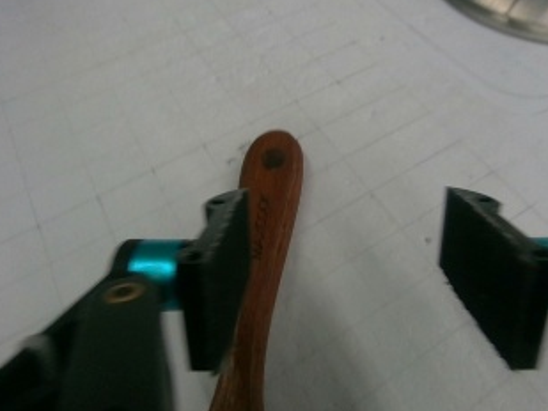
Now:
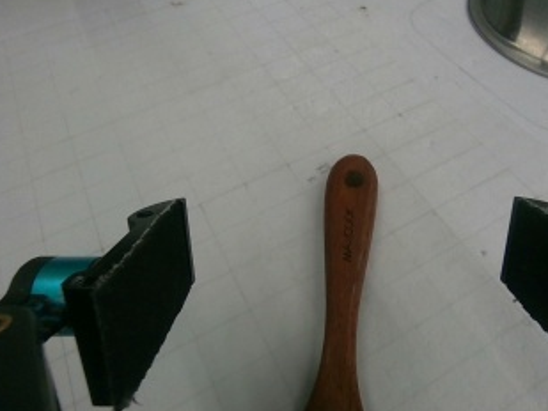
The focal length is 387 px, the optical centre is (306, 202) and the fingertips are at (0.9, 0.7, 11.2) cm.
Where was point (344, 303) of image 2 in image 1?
[250, 312]
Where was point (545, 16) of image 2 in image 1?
out of view
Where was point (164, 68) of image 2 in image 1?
[70, 38]
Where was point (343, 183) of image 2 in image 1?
[259, 164]
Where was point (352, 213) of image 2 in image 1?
[267, 200]
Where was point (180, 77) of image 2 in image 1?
[88, 48]
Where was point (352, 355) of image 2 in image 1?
[259, 373]
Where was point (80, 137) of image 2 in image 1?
out of view
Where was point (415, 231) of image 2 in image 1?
[348, 217]
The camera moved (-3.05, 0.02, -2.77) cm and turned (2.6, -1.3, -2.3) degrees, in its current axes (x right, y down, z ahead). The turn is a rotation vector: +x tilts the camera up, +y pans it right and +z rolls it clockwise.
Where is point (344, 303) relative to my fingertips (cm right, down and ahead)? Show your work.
In image 1: (250, 312)
Lens distortion: small
Without the rotation = (250, 312) rotated by (-2.6, 1.3, 2.3) degrees = (253, 329)
Parallax in x = 253 - 344 = -91 px
Pixels from centre = 253 - 306 = -53 px
Depth = (focal length * move right - pixels from centre * move ahead) / parallax = (387 * (-3.05) - (-53) * (-2.77)) / (-91) = (-1180.35 - 146.81) / (-91) = -1327.16 / (-91) = 14.6 cm
Right of the camera = (x - centre x) * depth / focal length = (344 - 306) * 14.6 / 387 = 1.4 cm
Down from the camera = (y - centre y) * depth / focal length = (303 - 202) * 14.6 / 387 = 3.8 cm
From the fingertips = (right, down, depth) - fingertips = (1.4, 3.8, 14.6) - (0.9, 0.7, 11.2) = (0.5, 3.1, 3.4) cm
If I closed now, would that point be between the fingertips? no
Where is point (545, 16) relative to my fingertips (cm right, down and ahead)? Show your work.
In image 1: out of view, so can't triangulate
Depth: about 25.1 cm
Right of the camera: about 15.7 cm
Down from the camera: about -12.2 cm
From the fingertips = (right, down, depth) - fingertips = (15.7, -12.2, 25.1) - (0.9, 0.7, 11.2) = (14.8, -12.9, 13.9) cm
If I closed now, would that point be between the fingertips? no
